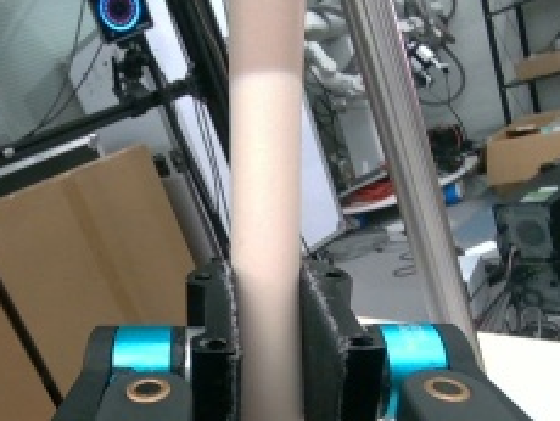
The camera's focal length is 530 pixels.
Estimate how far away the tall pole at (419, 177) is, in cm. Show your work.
Real span ≈ 1.8 cm
Edges: (394, 184), (436, 173)
Span in the image = √((436 - 394)² + (184 - 173)²) = 43 px
Distance from the camera = focal length × real span / span in the image = 530 × 1.8 / 43 = 22.2 cm
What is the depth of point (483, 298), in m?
1.756
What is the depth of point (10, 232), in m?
1.884
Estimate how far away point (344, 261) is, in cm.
259.0
